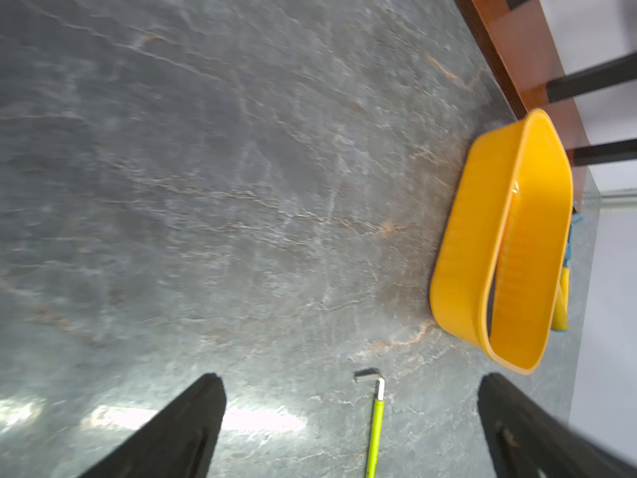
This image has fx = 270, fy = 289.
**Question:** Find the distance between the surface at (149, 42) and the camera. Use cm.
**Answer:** 14.8 cm

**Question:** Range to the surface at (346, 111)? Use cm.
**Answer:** 20.9 cm

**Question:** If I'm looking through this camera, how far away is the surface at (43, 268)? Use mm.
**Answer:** 134 mm

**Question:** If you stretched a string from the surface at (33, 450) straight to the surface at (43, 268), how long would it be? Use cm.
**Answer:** 7.6 cm

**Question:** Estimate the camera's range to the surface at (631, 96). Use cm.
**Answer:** 39.5 cm

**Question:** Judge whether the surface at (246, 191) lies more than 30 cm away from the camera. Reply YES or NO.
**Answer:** NO

